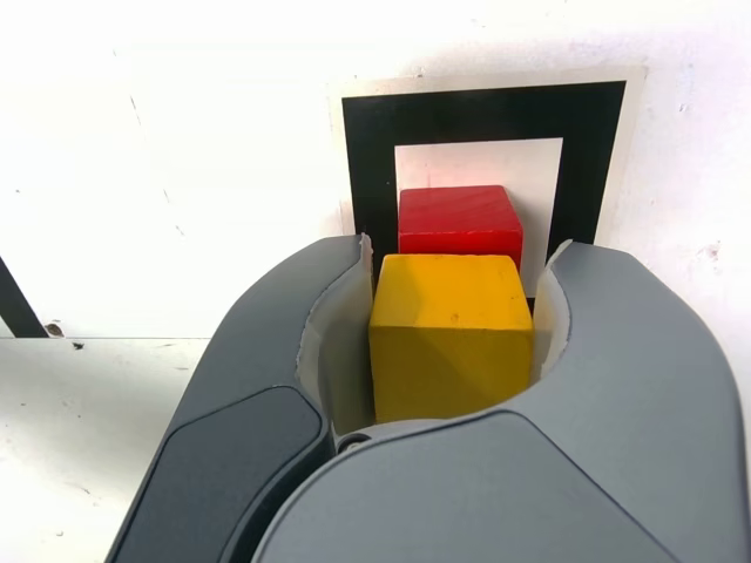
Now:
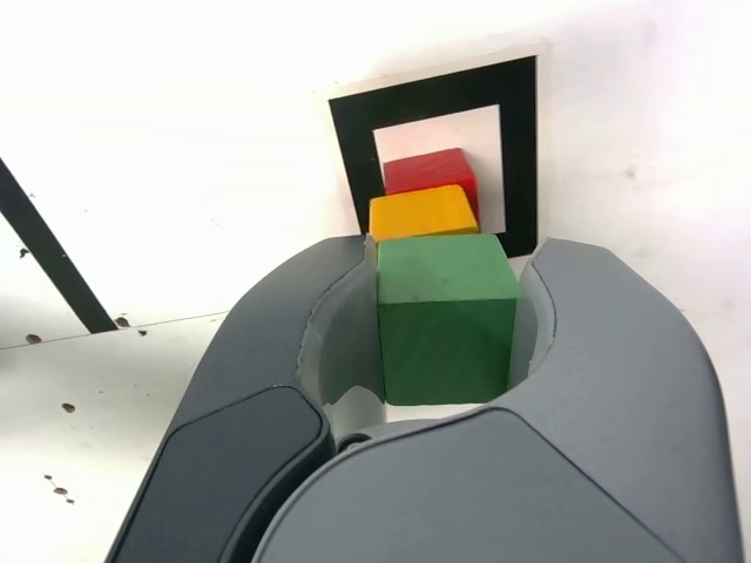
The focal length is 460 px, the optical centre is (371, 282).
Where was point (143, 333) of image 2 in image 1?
[79, 346]
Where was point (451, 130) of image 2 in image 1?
[496, 162]
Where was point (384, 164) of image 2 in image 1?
[402, 192]
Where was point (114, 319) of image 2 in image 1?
[45, 325]
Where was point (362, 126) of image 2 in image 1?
[381, 138]
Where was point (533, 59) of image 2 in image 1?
[621, 85]
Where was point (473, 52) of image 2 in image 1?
[544, 64]
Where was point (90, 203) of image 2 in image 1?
[24, 182]
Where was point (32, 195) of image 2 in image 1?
out of view
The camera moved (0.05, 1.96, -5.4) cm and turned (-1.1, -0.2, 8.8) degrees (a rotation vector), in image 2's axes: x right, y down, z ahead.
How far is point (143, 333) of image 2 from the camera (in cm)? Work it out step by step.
In image 1: (79, 346)
Lens distortion: small
Without the rotation = (79, 346) rotated by (1.1, 0.2, -8.8) degrees = (95, 380)
Parallax in x = 95 - 143 = -48 px
Pixels from centre = 95 - 371 = -276 px
Depth = (focal length * move right - pixels from centre * move ahead) / parallax = (460 * 0.05 - (-276) * (-5.4)) / (-48) = (23 - 1490.4) / (-48) = -1467.4 / (-48) = 30.6 cm
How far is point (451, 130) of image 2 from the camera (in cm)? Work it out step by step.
In image 1: (496, 162)
Lens distortion: small
Without the rotation = (496, 162) rotated by (1.1, 0.2, -8.8) degrees = (478, 134)
Parallax in x = 478 - 451 = 27 px
Pixels from centre = 478 - 371 = 107 px
Depth = (focal length * move right - pixels from centre * move ahead) / parallax = (460 * 0.05 - 107 * (-5.4)) / 27 = (23 - (-577.8)) / 27 = 600.8 / 27 = 22.3 cm
